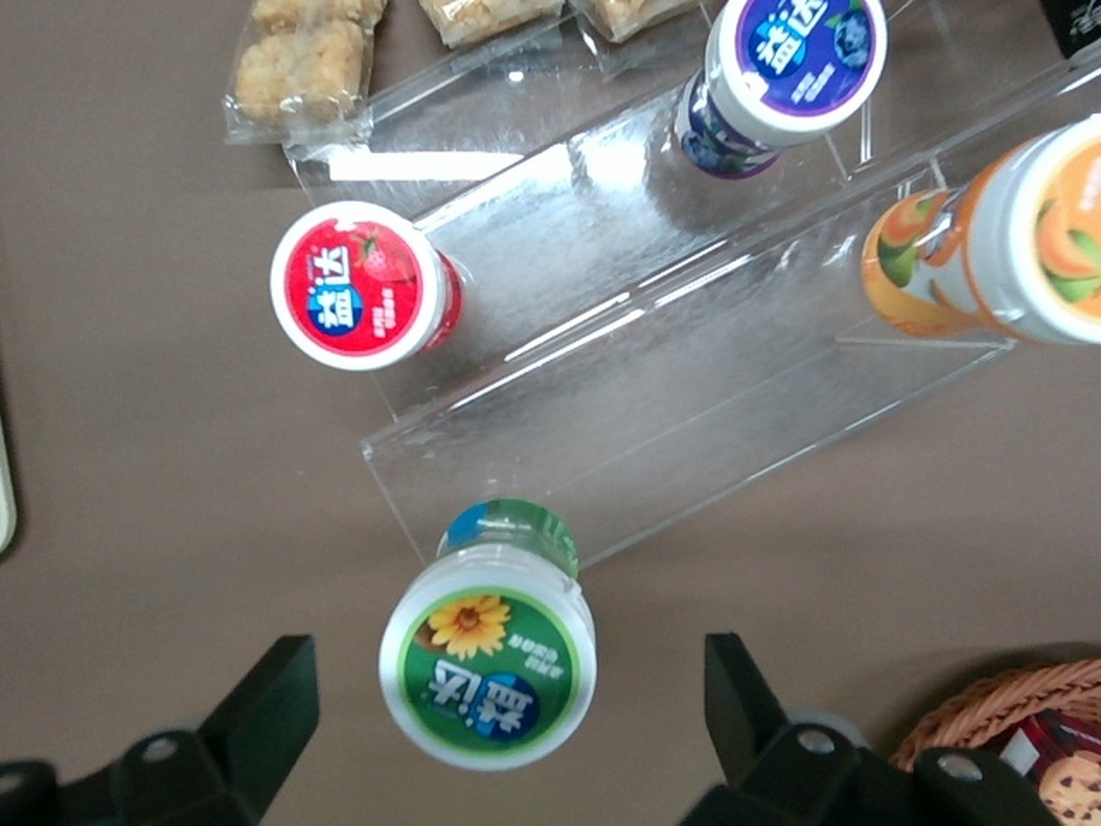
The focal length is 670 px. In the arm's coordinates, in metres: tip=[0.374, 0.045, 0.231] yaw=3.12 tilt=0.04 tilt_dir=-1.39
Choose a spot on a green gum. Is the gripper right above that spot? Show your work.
Green gum: at (487, 665)
Spot straight below the gripper: (518, 628)
Gap right in the image ≈ -0.008 m
Gap up in the image ≈ -0.009 m
Image right, in the arm's axes = (cos(yaw), sin(yaw)) = (cos(3.12), sin(3.12)) = (-1.000, 0.022)
Image up, in the arm's axes = (-sin(yaw), cos(yaw)) = (-0.022, -1.000)
Move = gap right · image right + gap up · image up = -0.008 · (-1.000, 0.022) + (-0.009) · (-0.022, -1.000) = (0.008, 0.009) m
New position = tip + move = (0.374, 0.045) + (0.008, 0.009) = (0.382, 0.054) m
Length of the move = √(0.008² + 0.009²) = 0.012 m
Lined up (within 0.02 m)? 0.012 < 0.02, so yes
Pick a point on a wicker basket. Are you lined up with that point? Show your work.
Wicker basket: at (988, 732)
Spot straight below the gripper: (518, 628)
Gap right in the image ≈ 0.234 m
Gap up in the image ≈ -0.136 m
Image right, in the arm's axes = (cos(yaw), sin(yaw)) = (cos(3.12), sin(3.12)) = (-1.000, 0.022)
Image up, in the arm's axes = (-sin(yaw), cos(yaw)) = (-0.022, -1.000)
Move = gap right · image right + gap up · image up = 0.234 · (-1.000, 0.022) + (-0.136) · (-0.022, -1.000) = (-0.231, 0.141) m
New position = tip + move = (0.374, 0.045) + (-0.231, 0.141) = (0.143, 0.186) m
Length of the move = √((-0.231)² + 0.141²) = 0.271 m
Lined up (within 0.02 m)? 0.271 ≥ 0.02, so no
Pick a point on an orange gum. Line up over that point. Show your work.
Orange gum: at (1007, 238)
Spot straight below the gripper: (518, 628)
Gap right in the image ≈ 0.119 m
Gap up in the image ≈ 0.094 m
Image right, in the arm's axes = (cos(yaw), sin(yaw)) = (cos(3.12), sin(3.12)) = (-1.000, 0.022)
Image up, in the arm's axes = (-sin(yaw), cos(yaw)) = (-0.022, -1.000)
Move = gap right · image right + gap up · image up = 0.119 · (-1.000, 0.022) + 0.094 · (-0.022, -1.000) = (-0.121, -0.091) m
New position = tip + move = (0.374, 0.045) + (-0.121, -0.091) = (0.253, -0.046) m
Length of the move = √((-0.121)² + (-0.091)²) = 0.151 m
Lined up to begin with (within 0.02 m)? 0.151 ≥ 0.02, so no
